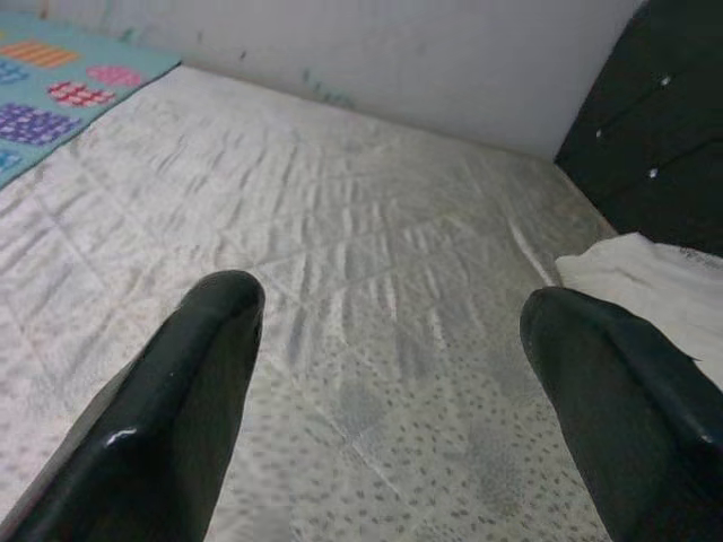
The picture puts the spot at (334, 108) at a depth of 137.2 cm.
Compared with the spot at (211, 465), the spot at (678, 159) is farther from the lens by 97.2 cm.
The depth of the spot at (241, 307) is 8.5 cm.
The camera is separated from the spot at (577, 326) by 8.3 cm.
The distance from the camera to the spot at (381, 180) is 105.5 cm.
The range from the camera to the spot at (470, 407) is 57.9 cm.
